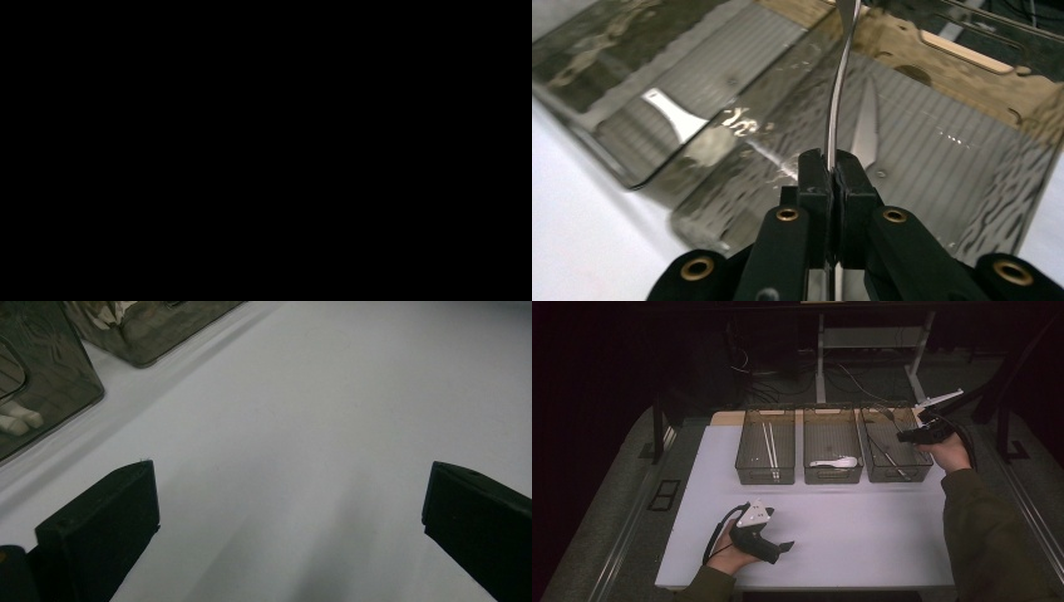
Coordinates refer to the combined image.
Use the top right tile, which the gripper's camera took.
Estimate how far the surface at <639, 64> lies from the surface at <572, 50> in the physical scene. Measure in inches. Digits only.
3.8
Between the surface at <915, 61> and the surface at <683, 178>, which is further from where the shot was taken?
surface at <915, 61>
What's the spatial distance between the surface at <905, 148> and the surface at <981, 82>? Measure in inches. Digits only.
3.6
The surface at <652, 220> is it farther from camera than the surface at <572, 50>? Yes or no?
no
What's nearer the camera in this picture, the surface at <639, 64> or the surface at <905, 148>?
surface at <905, 148>
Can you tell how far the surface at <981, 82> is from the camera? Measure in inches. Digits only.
9.5
